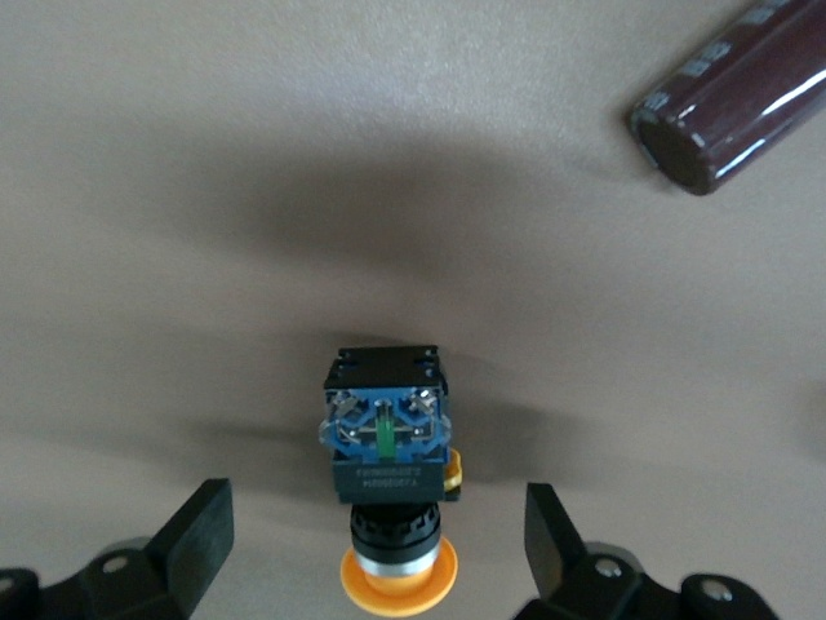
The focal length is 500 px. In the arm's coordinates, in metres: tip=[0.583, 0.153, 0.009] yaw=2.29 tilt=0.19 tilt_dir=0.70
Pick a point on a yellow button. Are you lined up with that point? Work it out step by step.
Yellow button: pixel (387, 485)
Where the gripper would land: (383, 493)
Offset right in the picture ~ 0.003 m
Offset up in the picture ~ 0.015 m
Picture right, in the arm's axes = (cos(yaw), sin(yaw)) = (cos(2.29), sin(2.29)) = (-0.659, 0.752)
Picture up, in the arm's axes = (-sin(yaw), cos(yaw)) = (-0.752, -0.659)
Move = offset right * picture right + offset up * picture up = 0.003 * (-0.659, 0.752) + 0.015 * (-0.752, -0.659) = (-0.013, -0.008) m
Target = tip + move = (0.583, 0.153) + (-0.013, -0.008) = (0.570, 0.145) m
Distance to move = sqrt((-0.013)**2 + (-0.008)**2) = 0.015 m
Lined up (within 0.02 m)? 0.015 < 0.02, so yes
